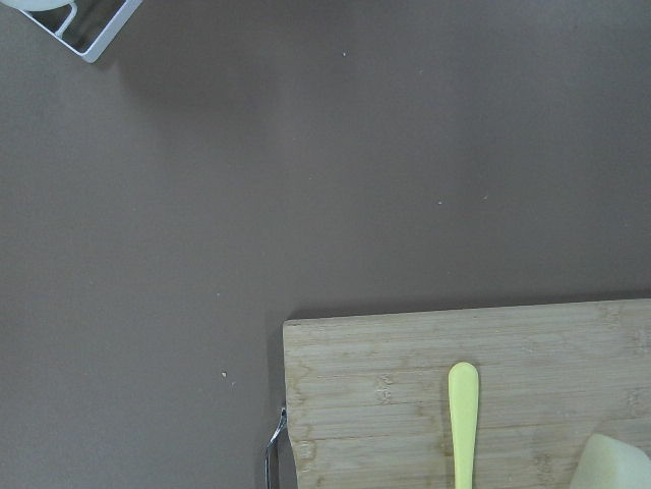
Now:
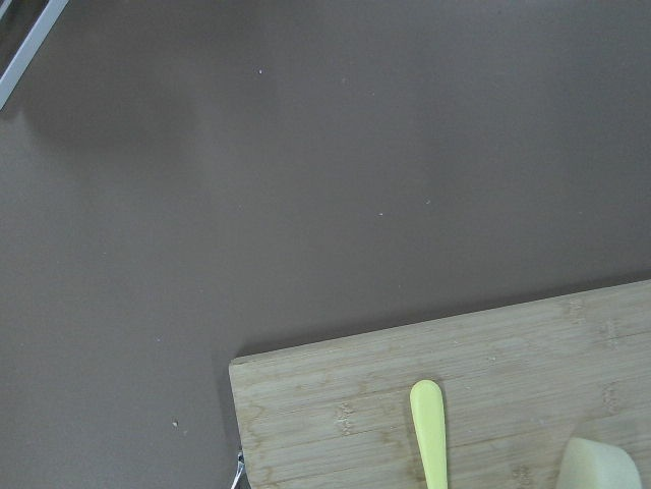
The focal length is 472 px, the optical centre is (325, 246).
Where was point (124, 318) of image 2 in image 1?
[189, 270]
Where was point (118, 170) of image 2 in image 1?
[199, 131]
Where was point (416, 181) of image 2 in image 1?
[476, 176]
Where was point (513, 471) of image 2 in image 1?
[534, 457]
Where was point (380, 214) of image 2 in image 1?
[439, 203]
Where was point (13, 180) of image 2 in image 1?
[100, 128]
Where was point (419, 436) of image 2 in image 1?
[452, 414]
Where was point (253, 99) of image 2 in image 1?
[333, 79]
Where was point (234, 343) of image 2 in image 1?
[288, 307]
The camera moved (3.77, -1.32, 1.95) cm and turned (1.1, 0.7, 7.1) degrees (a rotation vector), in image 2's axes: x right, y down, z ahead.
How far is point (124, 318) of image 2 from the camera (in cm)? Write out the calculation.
Match in image 1: (189, 270)
Lens distortion: small
Corrected for the turn = (189, 270) rotated by (-1.1, -0.7, -7.1) degrees = (187, 296)
Parallax in x = 187 - 124 = 63 px
Pixels from centre = 187 - 325 = -138 px
Depth = (focal length * move right - pixels from centre * move ahead) / parallax = (472 * 3.77 - (-138) * 1.95) / 63 = (1779.44 - (-269.1)) / 63 = 2048.54 / 63 = 32.5 cm
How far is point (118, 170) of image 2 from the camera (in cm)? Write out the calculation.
Match in image 1: (199, 131)
Lens distortion: small
Corrected for the turn = (199, 131) rotated by (-1.1, -0.7, -7.1) degrees = (181, 157)
Parallax in x = 181 - 118 = 63 px
Pixels from centre = 181 - 325 = -144 px
Depth = (focal length * move right - pixels from centre * move ahead) / parallax = (472 * 3.77 - (-144) * 1.95) / 63 = (1779.44 - (-280.8)) / 63 = 2060.24 / 63 = 32.7 cm
